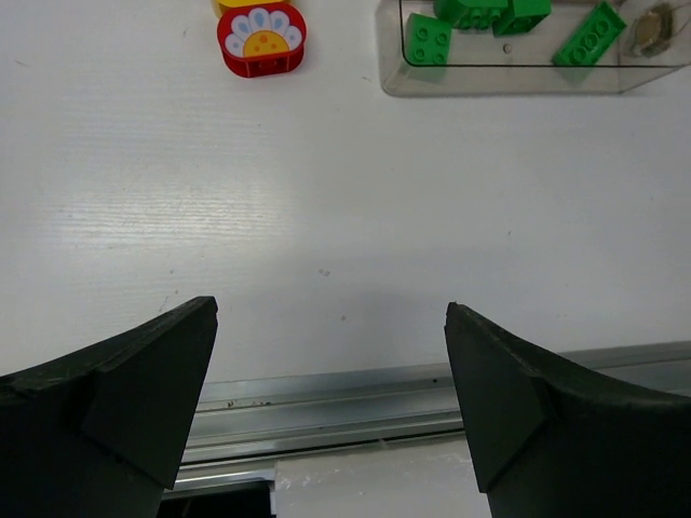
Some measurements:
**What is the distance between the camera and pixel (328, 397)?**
13.9 inches.

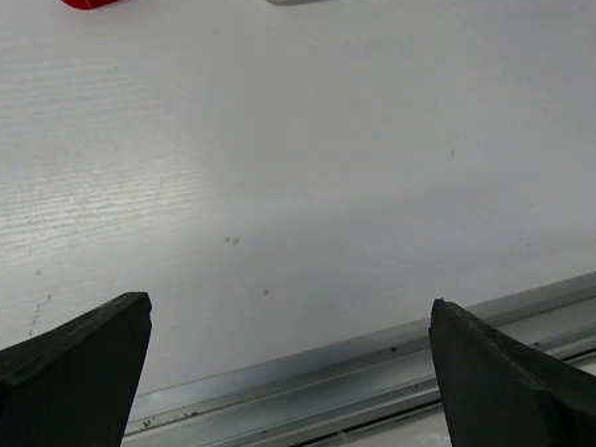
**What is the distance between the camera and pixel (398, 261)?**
14.0 inches.

